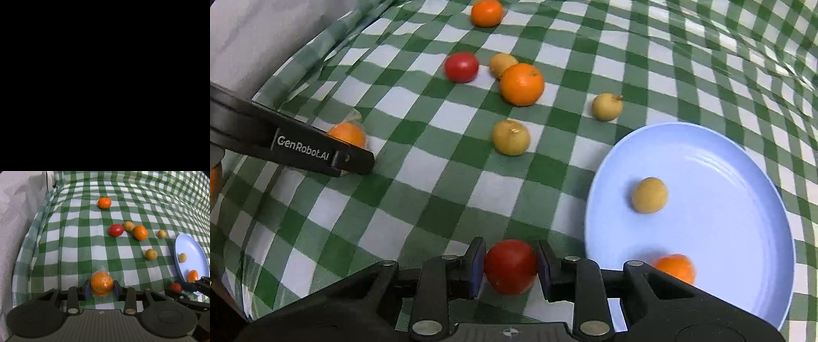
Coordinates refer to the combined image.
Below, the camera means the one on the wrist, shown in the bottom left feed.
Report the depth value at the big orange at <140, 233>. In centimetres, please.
21.6 cm.
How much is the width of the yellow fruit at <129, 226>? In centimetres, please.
2.8 cm.
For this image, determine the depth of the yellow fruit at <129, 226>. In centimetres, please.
22.7 cm.
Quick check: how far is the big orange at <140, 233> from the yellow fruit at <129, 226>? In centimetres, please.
3.4 cm.
